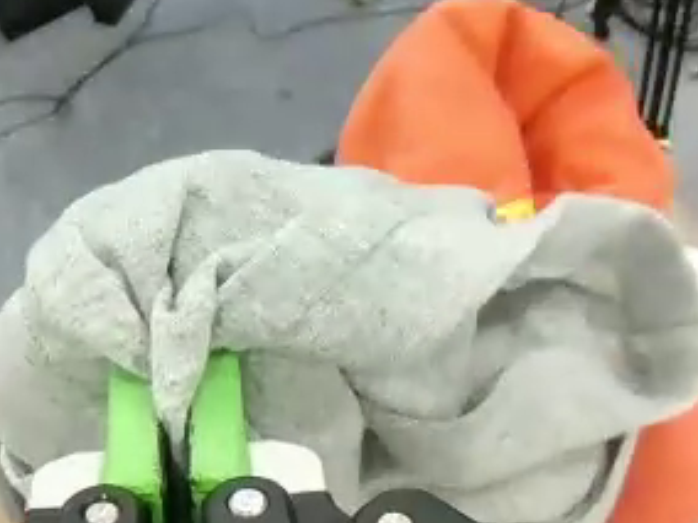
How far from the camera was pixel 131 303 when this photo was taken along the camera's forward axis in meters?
0.131

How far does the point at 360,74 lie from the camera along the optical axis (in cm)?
169.0

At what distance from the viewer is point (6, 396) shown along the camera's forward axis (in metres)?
0.139

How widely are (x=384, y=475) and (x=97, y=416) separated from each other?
5.1cm

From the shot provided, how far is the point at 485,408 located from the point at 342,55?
1.622m

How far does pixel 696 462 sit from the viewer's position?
0.955ft

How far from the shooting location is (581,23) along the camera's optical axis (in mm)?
1668

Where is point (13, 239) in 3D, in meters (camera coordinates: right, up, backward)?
(-0.648, 0.036, -1.649)

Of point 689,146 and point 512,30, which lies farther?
point 689,146

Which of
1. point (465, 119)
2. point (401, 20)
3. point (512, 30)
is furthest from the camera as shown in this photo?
point (401, 20)

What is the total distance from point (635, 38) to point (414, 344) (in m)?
1.661

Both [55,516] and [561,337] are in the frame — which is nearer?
[55,516]

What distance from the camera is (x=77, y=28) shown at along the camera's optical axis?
74.01 inches

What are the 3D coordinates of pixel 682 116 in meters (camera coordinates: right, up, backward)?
(0.612, 0.249, -1.540)

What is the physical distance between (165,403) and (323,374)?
0.091 feet

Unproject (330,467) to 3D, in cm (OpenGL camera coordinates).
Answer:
(-0.2, -3.3, -14.2)

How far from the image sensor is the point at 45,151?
1.734m

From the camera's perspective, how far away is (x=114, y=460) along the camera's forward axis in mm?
112

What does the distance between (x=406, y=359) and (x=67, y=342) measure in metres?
0.052

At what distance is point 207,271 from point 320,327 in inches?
0.75

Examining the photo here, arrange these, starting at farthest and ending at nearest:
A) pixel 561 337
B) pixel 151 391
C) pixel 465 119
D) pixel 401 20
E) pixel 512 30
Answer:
pixel 401 20 > pixel 512 30 > pixel 465 119 > pixel 561 337 > pixel 151 391

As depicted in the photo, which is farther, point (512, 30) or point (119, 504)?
point (512, 30)

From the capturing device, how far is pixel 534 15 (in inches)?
15.39
